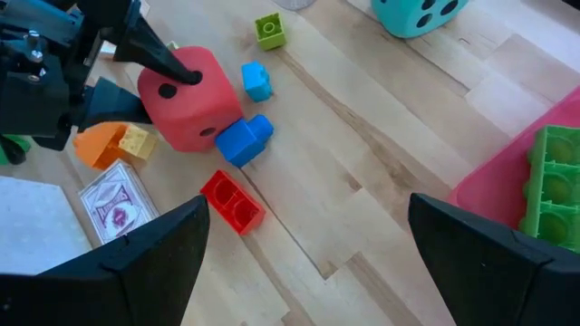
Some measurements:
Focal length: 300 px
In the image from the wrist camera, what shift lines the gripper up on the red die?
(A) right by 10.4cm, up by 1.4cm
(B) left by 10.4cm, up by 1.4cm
(B)
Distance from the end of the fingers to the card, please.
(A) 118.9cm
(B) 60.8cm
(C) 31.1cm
(C)
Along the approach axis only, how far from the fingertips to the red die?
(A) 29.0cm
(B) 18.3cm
(B)
